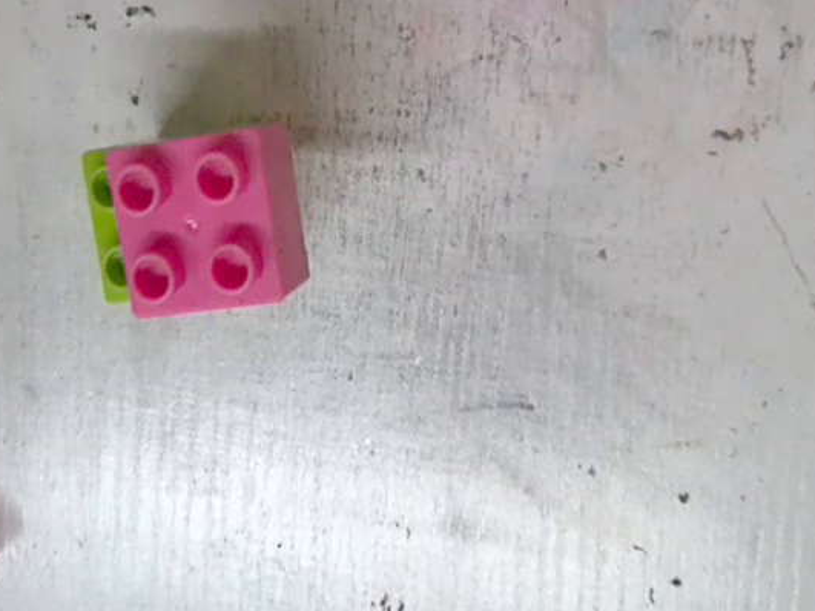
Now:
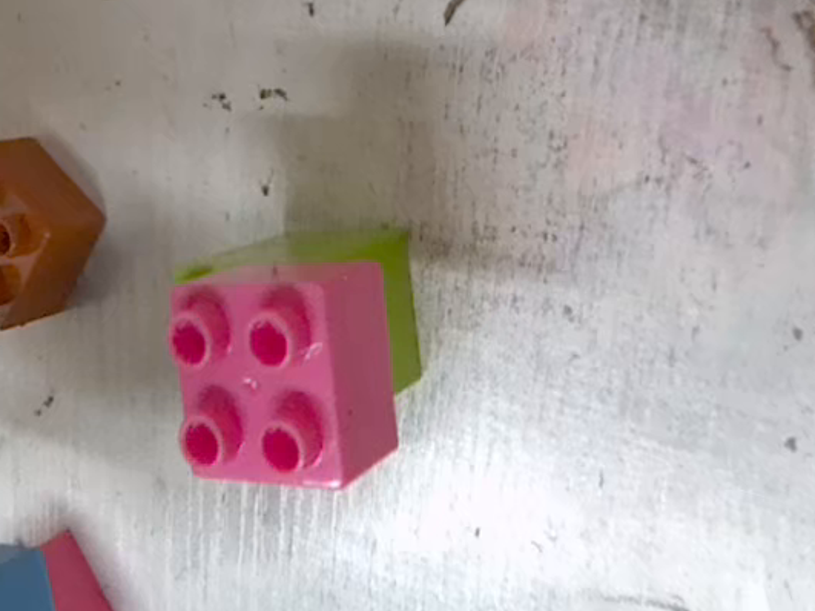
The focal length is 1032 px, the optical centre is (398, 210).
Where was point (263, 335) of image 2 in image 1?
[208, 175]
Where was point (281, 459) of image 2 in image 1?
[229, 281]
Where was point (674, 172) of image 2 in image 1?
[502, 50]
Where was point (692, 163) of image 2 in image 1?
[516, 41]
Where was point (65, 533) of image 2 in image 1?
out of view
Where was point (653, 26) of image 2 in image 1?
out of view
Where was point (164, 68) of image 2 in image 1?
out of view
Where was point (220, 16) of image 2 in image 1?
out of view
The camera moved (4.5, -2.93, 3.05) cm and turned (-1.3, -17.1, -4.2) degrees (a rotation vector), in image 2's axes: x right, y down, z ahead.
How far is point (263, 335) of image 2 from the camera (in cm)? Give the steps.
Same point in image 1: (208, 175)
Lens distortion: small, but non-square pixels can throw off triangulation
Depth ≈ 16.7 cm
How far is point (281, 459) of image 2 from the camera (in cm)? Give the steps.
Same point in image 1: (229, 281)
Lens distortion: small, but non-square pixels can throw off triangulation
Depth ≈ 16.8 cm
